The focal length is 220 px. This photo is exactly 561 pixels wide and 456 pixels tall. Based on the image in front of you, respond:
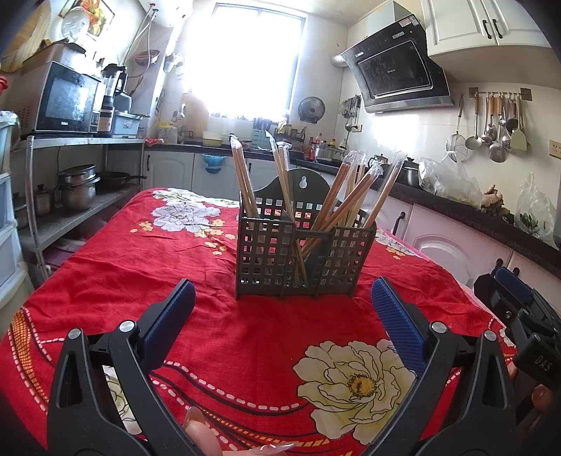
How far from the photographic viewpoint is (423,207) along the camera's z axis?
0.579m

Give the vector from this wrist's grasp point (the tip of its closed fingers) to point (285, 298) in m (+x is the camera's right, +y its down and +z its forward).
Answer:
(0.008, 0.063, 0.142)

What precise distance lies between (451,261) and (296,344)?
0.533 metres

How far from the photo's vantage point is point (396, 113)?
133.1cm

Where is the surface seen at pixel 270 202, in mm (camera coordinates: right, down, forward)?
(-13, -30, 307)

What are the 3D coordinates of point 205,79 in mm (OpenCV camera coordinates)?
(-794, -1546, 1836)

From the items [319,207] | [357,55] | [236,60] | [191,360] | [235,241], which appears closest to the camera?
[191,360]

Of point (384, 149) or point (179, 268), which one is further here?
point (384, 149)

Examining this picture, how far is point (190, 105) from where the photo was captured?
5.944ft

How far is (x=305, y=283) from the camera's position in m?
0.281

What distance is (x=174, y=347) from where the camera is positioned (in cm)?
16.0

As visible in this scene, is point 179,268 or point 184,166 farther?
point 184,166

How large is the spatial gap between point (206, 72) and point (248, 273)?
2415mm

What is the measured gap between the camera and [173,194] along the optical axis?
0.567m

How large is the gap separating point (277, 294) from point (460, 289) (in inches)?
15.42

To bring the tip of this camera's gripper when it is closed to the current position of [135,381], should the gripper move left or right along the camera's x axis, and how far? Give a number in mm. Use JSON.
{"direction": "left", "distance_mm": 40}

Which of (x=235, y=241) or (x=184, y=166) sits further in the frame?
(x=184, y=166)

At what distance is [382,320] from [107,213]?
4.869 ft

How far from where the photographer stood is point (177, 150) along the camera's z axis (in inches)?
57.39

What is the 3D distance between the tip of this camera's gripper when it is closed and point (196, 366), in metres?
0.117

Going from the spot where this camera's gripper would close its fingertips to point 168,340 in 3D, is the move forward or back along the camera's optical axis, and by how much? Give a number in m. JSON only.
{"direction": "back", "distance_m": 0.058}

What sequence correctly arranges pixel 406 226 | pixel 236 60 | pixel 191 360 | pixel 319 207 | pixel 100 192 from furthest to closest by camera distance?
pixel 236 60 → pixel 100 192 → pixel 406 226 → pixel 319 207 → pixel 191 360

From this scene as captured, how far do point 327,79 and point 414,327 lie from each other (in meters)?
2.643

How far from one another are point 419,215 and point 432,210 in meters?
0.057

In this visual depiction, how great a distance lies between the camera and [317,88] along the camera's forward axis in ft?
6.735

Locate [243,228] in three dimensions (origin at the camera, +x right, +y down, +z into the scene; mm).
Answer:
(-40, 5, 233)

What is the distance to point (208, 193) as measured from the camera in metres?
1.628
